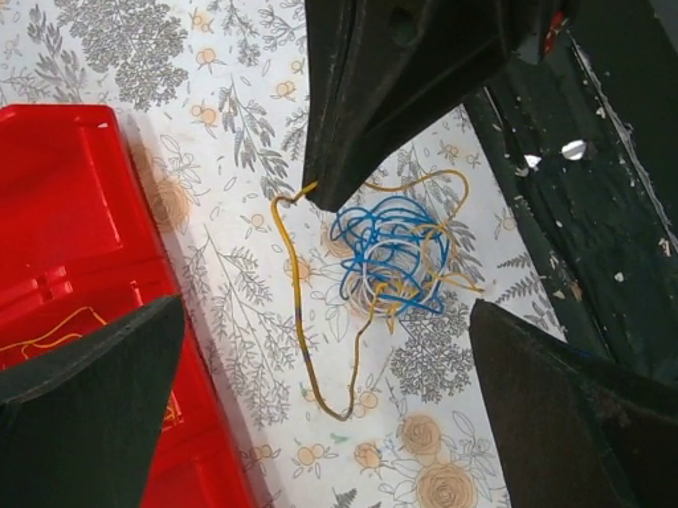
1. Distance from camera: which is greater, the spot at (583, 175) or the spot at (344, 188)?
spot at (583, 175)
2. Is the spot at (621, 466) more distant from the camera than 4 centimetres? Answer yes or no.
yes
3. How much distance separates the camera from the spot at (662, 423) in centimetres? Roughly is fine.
6
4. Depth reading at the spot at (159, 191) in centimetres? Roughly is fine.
39
